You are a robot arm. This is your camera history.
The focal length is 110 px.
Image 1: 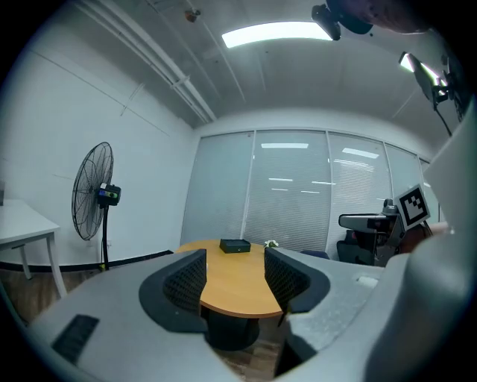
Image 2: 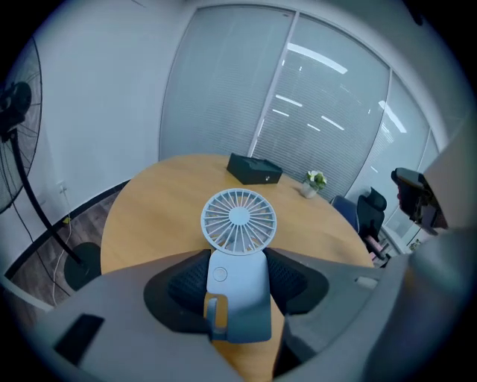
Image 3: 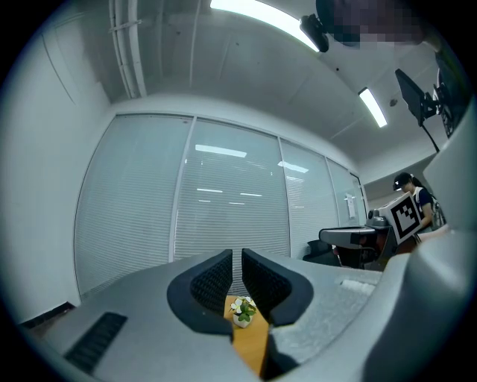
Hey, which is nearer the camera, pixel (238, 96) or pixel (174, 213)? pixel (174, 213)
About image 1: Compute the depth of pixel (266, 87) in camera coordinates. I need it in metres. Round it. 1.8
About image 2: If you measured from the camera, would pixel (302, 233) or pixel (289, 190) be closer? pixel (302, 233)
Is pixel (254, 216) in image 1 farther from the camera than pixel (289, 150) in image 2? yep
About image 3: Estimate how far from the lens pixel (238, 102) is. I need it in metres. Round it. 1.5
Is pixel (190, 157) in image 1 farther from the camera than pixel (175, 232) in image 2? yep
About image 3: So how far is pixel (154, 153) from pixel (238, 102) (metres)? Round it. 1.4
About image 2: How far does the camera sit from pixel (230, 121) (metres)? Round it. 0.9
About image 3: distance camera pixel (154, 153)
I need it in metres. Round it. 0.9
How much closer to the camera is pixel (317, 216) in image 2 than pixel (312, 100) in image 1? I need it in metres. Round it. 1.1
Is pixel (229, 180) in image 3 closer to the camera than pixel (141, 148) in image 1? yep
